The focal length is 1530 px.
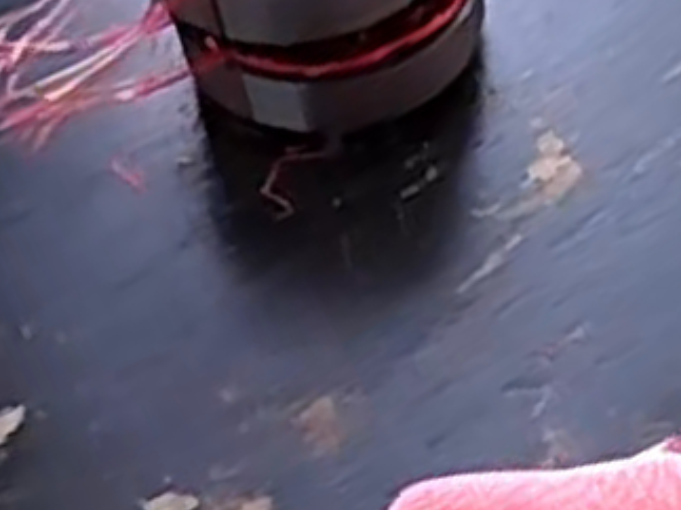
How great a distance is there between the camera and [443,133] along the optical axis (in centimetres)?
43.5

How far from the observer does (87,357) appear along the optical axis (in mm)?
402

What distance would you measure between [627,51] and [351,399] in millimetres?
137

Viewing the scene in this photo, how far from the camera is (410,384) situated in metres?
0.388

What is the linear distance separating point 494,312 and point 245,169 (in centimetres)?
8.5

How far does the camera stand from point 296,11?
38.3cm

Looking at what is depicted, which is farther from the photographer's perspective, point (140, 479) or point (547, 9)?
point (547, 9)

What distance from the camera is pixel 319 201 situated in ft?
1.390

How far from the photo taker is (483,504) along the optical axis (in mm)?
248

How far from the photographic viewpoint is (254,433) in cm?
38.5

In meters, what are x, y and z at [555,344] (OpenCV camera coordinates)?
(0.055, 0.023, 0.390)

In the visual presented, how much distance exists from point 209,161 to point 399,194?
5.6 centimetres

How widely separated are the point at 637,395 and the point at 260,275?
4.15 inches

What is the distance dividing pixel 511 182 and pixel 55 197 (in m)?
0.127

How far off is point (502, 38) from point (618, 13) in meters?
0.035

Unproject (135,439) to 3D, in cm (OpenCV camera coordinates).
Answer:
(-5.1, 4.6, 38.7)

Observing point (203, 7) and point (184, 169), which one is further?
point (184, 169)

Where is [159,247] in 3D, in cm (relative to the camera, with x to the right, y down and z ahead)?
(-4.9, -0.2, 42.0)

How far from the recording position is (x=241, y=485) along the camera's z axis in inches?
14.83

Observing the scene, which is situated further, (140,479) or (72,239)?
(72,239)

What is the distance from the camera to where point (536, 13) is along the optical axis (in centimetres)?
45.3
